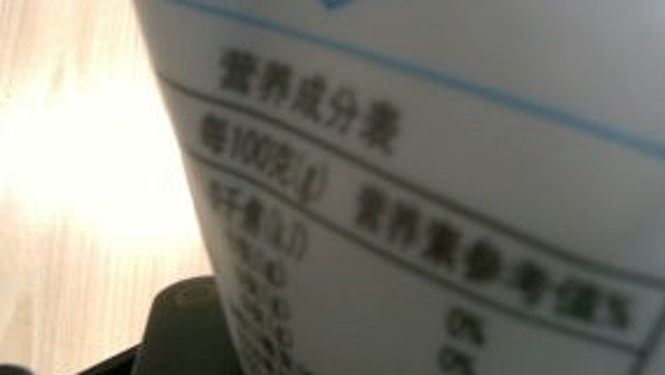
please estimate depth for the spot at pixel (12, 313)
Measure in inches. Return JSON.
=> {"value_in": 7.3}
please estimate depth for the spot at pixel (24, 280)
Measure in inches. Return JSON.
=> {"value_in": 7.5}
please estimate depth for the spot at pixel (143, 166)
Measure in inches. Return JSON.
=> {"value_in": 10.5}
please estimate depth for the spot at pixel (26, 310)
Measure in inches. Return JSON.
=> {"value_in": 7.5}
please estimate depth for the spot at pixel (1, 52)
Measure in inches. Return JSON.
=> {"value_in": 6.9}
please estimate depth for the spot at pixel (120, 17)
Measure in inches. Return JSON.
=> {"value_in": 9.4}
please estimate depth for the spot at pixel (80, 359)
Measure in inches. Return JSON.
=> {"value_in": 8.8}
